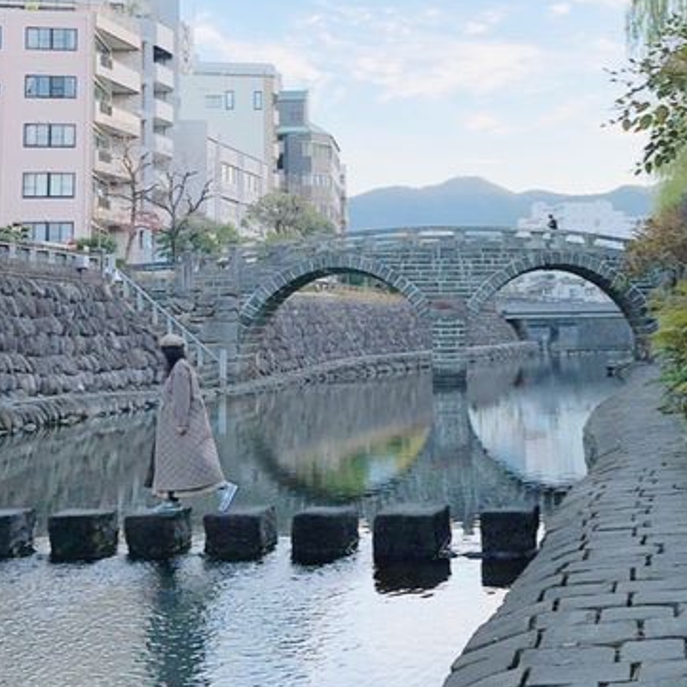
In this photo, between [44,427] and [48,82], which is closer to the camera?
[44,427]

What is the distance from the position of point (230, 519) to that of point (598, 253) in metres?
25.8

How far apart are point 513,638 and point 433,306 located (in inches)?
1189

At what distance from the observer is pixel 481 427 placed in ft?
67.9

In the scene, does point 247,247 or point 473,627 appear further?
point 247,247

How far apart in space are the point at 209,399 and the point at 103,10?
21.2 m

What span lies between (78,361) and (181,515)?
16.0 meters

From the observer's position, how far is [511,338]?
58.8m

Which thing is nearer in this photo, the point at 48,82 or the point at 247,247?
the point at 247,247

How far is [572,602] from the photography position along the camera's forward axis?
4.50 m

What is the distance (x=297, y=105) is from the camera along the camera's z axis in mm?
76998

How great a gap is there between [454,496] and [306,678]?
6.97 m

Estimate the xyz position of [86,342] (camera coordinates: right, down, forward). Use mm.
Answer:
(-5500, -18, 24435)

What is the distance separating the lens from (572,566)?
5241 mm

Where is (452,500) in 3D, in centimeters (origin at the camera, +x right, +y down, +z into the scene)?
(116, 166, 1181)

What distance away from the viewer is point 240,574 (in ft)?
24.5

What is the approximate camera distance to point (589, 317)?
58519mm

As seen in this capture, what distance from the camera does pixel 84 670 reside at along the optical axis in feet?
17.8

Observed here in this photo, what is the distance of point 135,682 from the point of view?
5.24 m

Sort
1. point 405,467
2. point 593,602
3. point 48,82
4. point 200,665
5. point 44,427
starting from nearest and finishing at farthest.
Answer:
1. point 593,602
2. point 200,665
3. point 405,467
4. point 44,427
5. point 48,82

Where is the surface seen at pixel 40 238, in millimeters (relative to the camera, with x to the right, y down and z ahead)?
(-10499, -3663, 39736)

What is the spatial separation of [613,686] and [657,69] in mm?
2960

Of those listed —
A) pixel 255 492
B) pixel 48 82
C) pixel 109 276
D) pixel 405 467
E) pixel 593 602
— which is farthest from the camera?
pixel 48 82
